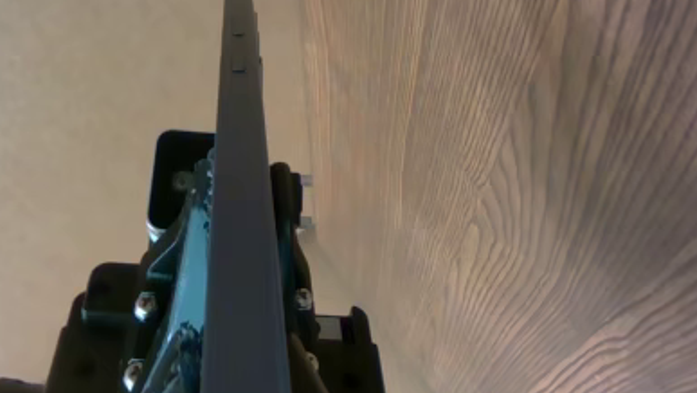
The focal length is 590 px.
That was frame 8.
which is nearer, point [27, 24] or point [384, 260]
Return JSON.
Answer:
{"answer": "point [27, 24]"}
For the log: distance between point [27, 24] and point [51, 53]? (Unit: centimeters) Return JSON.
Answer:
{"answer_cm": 3.5}
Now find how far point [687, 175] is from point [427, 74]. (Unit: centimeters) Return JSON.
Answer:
{"answer_cm": 19.1}
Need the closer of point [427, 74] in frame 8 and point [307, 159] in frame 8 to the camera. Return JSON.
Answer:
{"answer": "point [427, 74] in frame 8"}
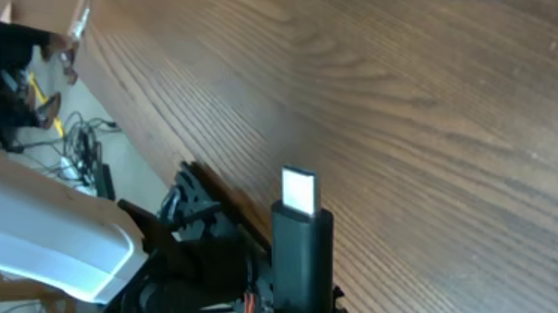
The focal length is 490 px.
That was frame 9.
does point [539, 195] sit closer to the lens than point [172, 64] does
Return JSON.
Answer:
{"answer": true}
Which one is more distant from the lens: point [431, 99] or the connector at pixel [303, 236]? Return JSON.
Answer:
{"answer": "point [431, 99]"}
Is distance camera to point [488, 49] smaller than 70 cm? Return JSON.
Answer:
{"answer": true}
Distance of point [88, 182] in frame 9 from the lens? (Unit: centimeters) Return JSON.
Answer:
{"answer_cm": 261.1}
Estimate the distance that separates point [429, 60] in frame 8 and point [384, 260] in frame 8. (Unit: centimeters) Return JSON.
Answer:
{"answer_cm": 37.9}
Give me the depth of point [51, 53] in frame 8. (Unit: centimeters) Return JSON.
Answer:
{"answer_cm": 43.5}
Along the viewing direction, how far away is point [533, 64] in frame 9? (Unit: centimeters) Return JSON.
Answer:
{"answer_cm": 31.3}
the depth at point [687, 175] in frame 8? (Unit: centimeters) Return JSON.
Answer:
{"answer_cm": 31.9}
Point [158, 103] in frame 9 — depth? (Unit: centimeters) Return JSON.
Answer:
{"answer_cm": 65.0}
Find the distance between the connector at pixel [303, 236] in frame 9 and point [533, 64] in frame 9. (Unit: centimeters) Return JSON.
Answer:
{"answer_cm": 29.2}
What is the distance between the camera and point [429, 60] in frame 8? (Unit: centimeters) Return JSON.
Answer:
{"answer_cm": 44.4}
